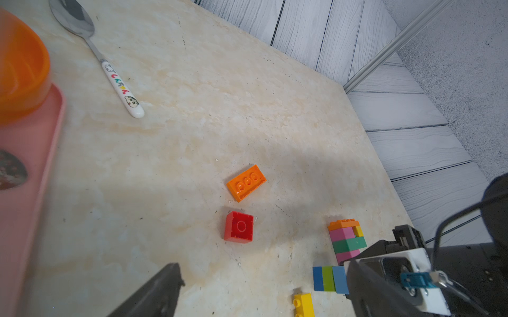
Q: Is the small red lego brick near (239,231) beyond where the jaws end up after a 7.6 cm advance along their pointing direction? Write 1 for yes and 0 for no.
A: 1
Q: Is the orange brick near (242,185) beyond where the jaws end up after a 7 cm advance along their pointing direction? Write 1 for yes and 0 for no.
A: 1
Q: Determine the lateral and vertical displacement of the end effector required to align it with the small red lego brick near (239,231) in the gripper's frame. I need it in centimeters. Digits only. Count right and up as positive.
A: [-2.6, -8.0]
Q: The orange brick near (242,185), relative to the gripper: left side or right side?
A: left
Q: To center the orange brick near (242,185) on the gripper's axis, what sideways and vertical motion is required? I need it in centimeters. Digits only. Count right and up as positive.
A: [-2.6, -5.5]
